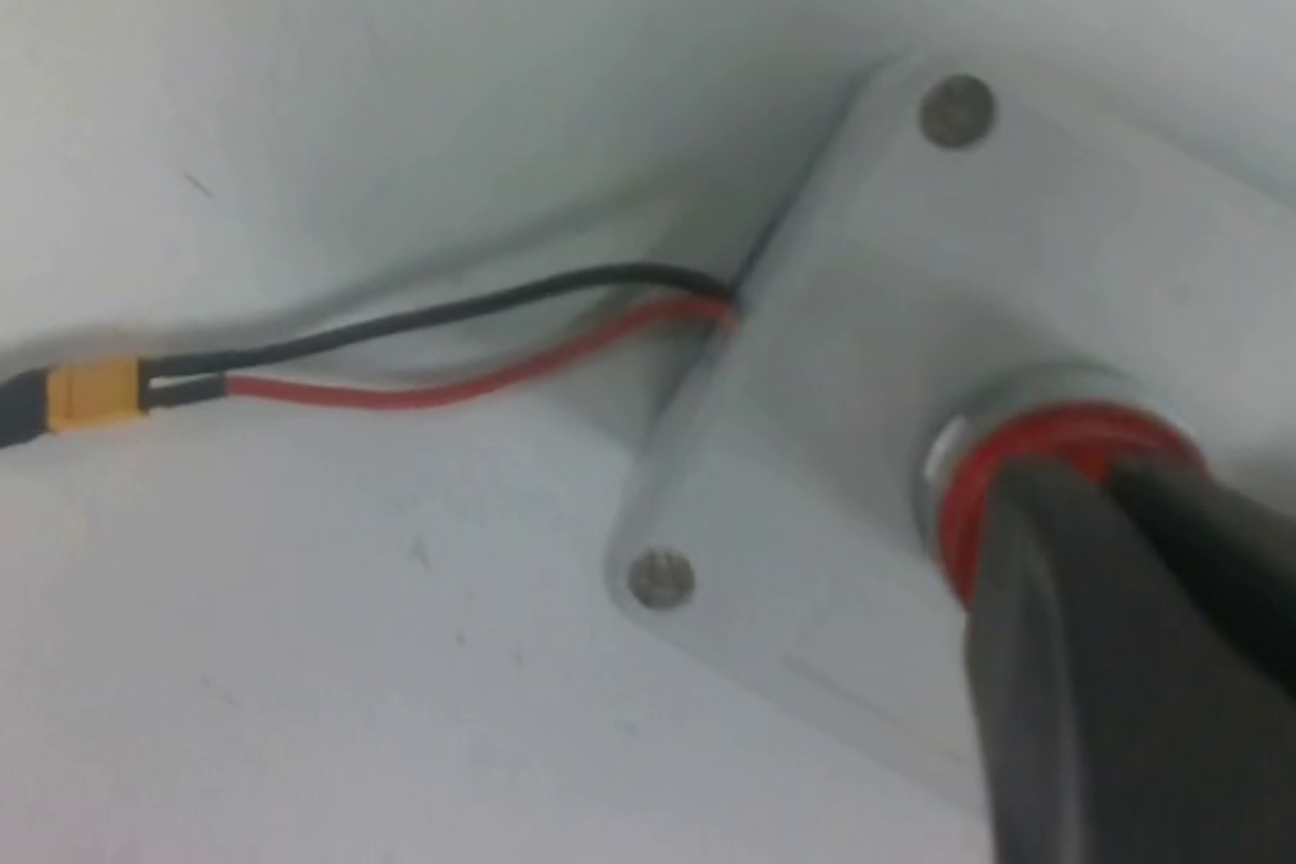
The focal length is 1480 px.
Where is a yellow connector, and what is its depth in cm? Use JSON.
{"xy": [99, 391], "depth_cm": 23.7}
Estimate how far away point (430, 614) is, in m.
0.240
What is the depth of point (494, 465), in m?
0.234
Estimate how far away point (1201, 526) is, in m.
0.094
